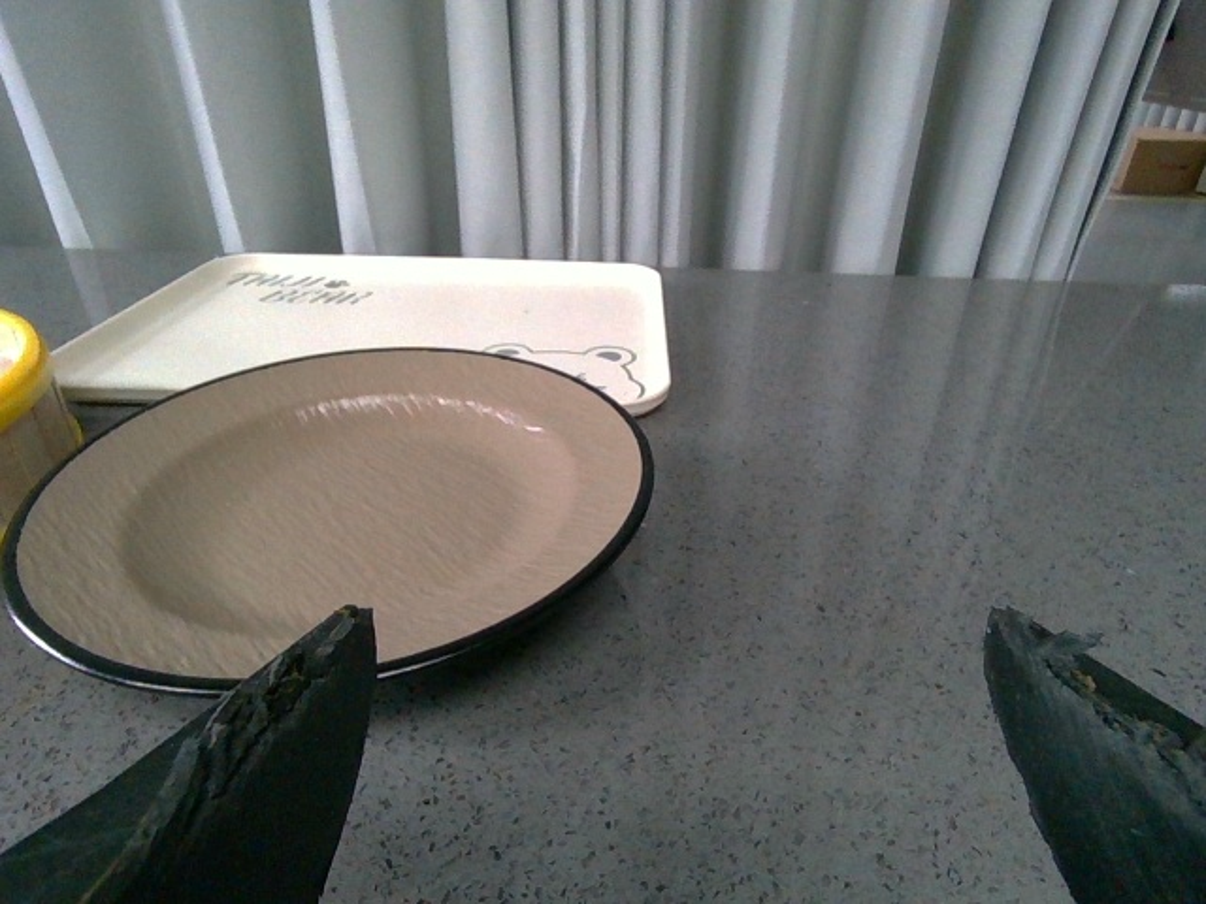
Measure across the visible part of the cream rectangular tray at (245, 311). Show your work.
Physical size ≈ 39.1 cm
Edges: (97, 326), (664, 338)
Size in the image = √((664 - 97)² + (338 - 326)²) = 567 px
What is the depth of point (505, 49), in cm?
60.8
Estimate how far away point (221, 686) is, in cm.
19.2
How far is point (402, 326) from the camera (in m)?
0.553
